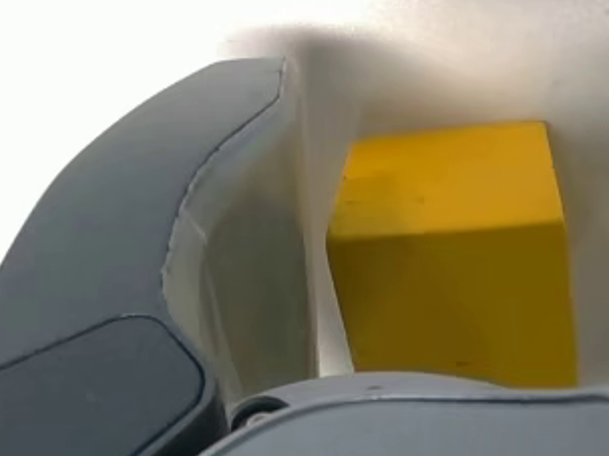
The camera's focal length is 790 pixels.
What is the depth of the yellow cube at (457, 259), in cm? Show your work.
True span ≈ 3.9 cm
Edges: (331, 269), (568, 252)
Apparent span = √((568 - 331)² + (269 - 252)²) = 238 px
Distance from the camera = focal length × true span / apparent span = 790 × 3.9 / 238 = 12.9 cm
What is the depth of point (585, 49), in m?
0.152
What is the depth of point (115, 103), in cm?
17.9
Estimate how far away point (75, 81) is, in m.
0.178
